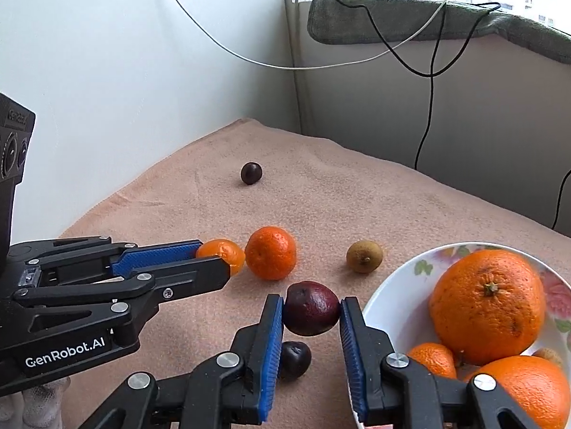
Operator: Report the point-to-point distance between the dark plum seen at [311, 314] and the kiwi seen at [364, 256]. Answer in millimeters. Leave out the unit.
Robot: 108
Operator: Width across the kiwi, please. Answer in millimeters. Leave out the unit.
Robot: 27
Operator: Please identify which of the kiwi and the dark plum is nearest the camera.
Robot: dark plum
